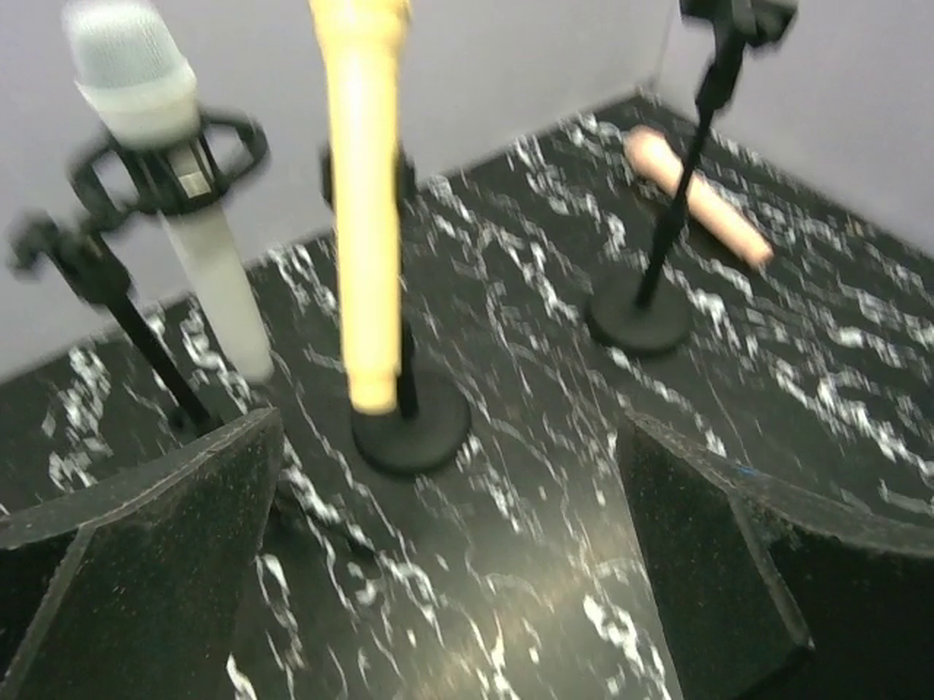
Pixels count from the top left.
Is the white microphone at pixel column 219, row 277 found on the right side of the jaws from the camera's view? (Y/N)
N.

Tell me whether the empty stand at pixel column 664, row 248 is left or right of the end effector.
From what I can see, right.

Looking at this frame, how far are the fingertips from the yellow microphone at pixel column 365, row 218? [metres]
I'd put it at 0.169 metres.

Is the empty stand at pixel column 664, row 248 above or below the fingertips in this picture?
The empty stand at pixel column 664, row 248 appears above the fingertips in the picture.

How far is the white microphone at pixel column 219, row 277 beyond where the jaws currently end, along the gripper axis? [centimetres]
It's 17.5 centimetres.

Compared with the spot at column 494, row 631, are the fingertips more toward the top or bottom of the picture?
The fingertips are closer to the top edge than the spot at column 494, row 631.

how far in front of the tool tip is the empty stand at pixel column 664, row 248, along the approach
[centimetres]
The empty stand at pixel column 664, row 248 is 32.1 centimetres ahead.

